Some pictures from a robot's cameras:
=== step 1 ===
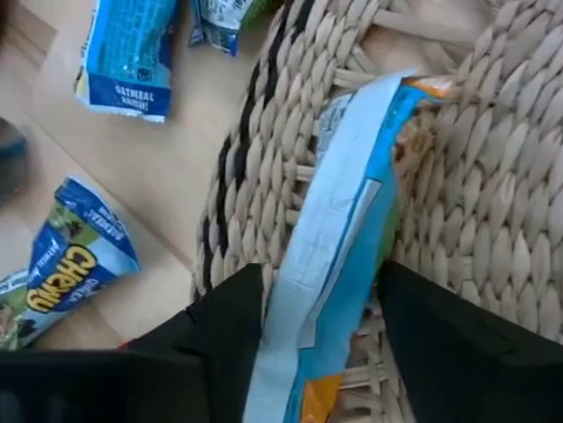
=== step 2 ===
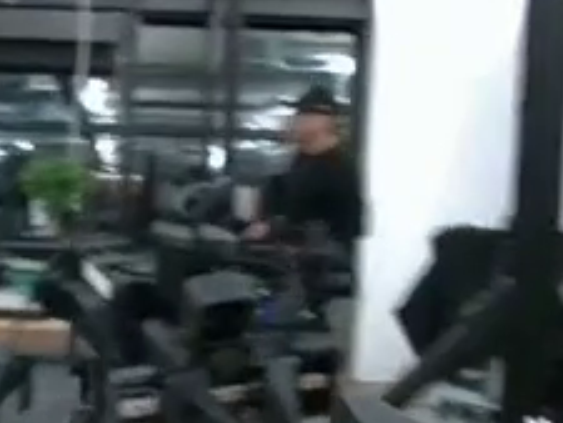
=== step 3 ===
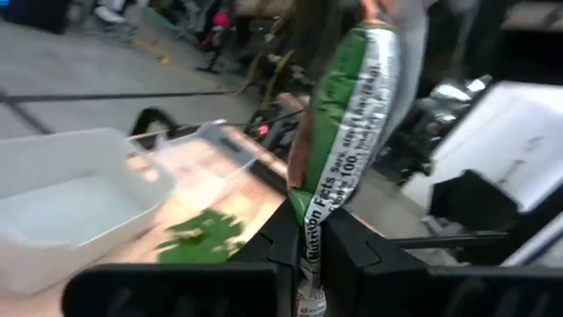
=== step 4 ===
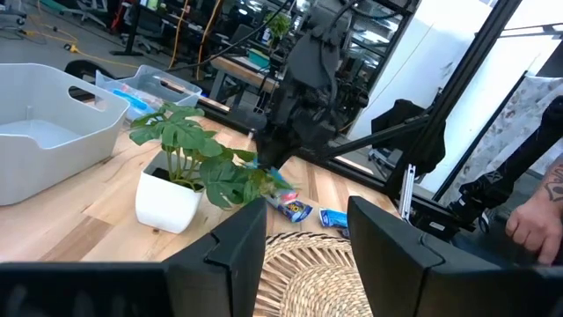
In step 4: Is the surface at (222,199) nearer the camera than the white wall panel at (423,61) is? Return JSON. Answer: {"value": true}
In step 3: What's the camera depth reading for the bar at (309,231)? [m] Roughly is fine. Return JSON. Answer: {"value_m": 0.08}
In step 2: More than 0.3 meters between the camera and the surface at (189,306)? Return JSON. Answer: {"value": true}
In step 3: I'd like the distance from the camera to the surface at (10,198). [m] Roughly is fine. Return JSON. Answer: {"value_m": 0.32}
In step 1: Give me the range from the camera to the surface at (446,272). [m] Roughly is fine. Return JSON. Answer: {"value_m": 0.10}
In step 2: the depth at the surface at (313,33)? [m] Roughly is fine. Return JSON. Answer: {"value_m": 4.66}
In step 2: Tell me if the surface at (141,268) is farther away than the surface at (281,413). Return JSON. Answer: {"value": true}
